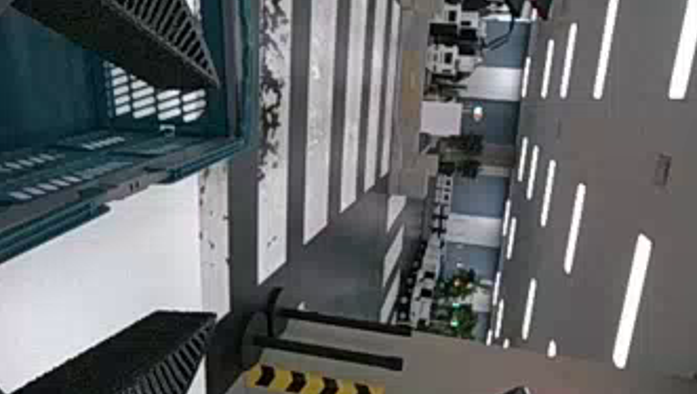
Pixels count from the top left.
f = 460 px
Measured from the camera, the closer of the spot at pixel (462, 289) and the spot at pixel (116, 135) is the spot at pixel (116, 135).
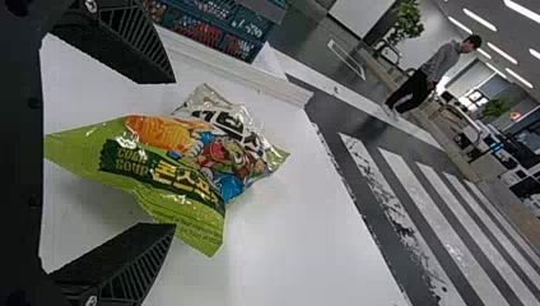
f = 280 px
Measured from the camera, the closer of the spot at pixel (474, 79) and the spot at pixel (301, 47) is the spot at pixel (301, 47).
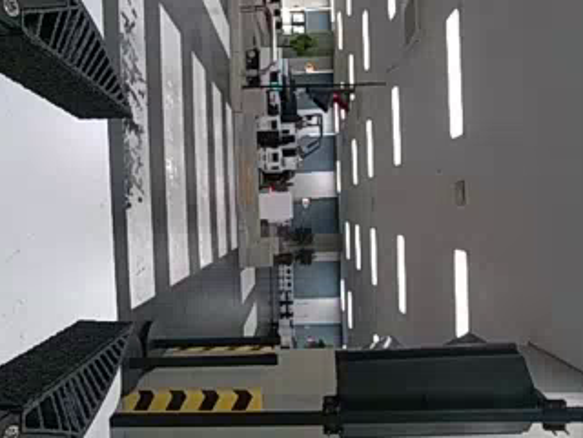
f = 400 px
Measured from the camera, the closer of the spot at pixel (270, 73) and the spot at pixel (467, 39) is the spot at pixel (467, 39).
